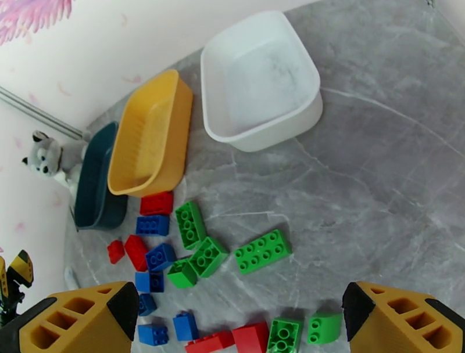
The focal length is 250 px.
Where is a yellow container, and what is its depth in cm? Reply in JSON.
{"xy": [147, 162], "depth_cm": 46.7}
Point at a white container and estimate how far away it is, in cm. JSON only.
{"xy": [262, 97], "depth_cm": 37.0}
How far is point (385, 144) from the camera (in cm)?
25.4
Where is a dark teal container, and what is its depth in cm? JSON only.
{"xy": [104, 215], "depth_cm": 40.7}
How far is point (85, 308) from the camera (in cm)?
6.5
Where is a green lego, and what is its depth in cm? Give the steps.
Pixel: (270, 248)
Edges: (255, 240), (268, 265)
Span in pixels = sqrt((268 - 255)^2 + (265 - 240)^2) = 28 px
Actual span: about 3.2 cm
Depth = focal length * actual span / span in pixels = 250 * 3.2 / 28 = 28.6 cm
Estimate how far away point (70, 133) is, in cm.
74.8
